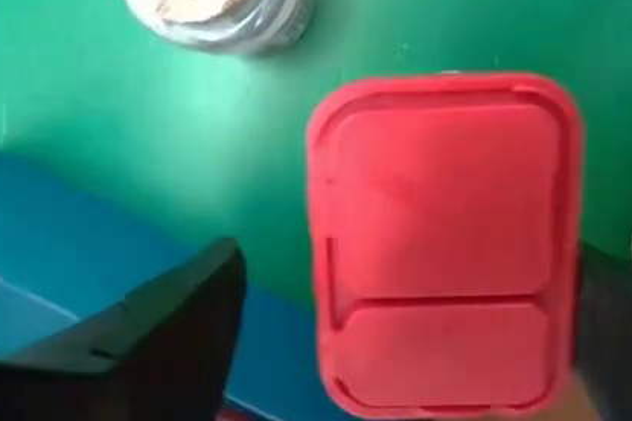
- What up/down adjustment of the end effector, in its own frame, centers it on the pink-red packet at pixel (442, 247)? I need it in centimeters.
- 1.4 centimeters up.
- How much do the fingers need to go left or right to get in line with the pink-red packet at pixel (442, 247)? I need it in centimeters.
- 0.6 centimeters right.
